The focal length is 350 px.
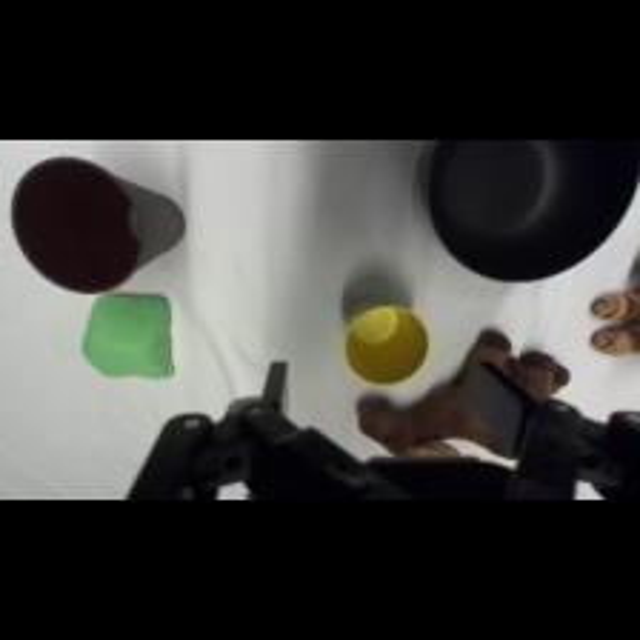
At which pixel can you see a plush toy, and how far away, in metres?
(452, 410), 0.374 metres

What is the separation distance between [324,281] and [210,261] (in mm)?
127

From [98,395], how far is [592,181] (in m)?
0.582

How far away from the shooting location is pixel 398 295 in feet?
1.263

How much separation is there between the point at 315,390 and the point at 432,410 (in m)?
0.137

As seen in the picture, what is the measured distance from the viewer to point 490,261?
1.102ft

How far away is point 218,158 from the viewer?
348 millimetres

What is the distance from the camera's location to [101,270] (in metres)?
0.295

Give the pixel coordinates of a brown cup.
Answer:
[90,221]

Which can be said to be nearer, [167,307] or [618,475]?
[618,475]

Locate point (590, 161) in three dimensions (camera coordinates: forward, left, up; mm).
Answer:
(319, -248, 151)

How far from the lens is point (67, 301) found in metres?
0.394

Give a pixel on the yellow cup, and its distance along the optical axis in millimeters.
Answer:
(387,344), 384 millimeters

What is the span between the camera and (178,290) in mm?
388

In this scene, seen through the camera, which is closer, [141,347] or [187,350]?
[141,347]

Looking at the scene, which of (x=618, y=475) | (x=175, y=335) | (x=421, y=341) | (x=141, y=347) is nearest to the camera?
(x=618, y=475)

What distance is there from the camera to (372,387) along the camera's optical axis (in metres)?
0.417

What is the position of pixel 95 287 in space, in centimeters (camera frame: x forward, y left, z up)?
(26.9, 17.5, 2.9)

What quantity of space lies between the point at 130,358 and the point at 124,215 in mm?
150

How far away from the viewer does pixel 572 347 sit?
1.306 feet

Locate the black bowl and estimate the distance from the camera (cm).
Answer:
(532, 204), 35.1 cm
